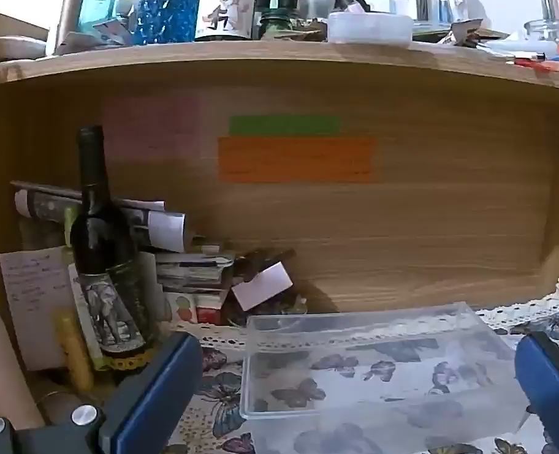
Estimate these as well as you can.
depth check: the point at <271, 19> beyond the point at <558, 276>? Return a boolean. false
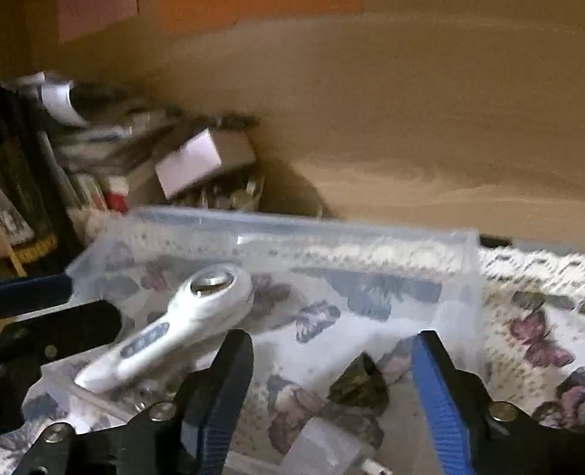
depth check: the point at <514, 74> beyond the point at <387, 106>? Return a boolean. false
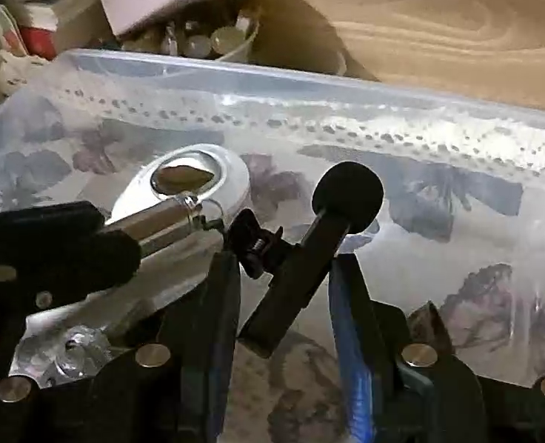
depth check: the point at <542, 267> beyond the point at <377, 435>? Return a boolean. true
